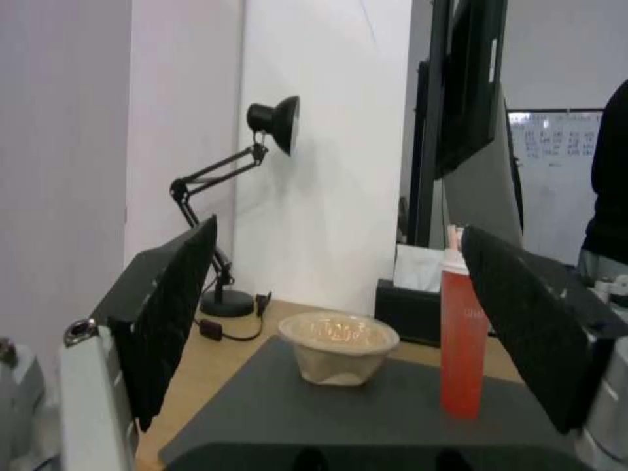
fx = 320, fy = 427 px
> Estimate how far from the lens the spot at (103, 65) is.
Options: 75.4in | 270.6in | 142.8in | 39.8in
39.8in
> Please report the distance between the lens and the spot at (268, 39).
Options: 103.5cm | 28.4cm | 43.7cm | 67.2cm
103.5cm
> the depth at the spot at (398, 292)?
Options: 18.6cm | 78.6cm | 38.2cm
78.6cm
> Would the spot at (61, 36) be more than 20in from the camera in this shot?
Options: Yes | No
Yes
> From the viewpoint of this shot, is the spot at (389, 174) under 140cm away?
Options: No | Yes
Yes
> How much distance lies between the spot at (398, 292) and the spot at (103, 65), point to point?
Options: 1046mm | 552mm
1046mm
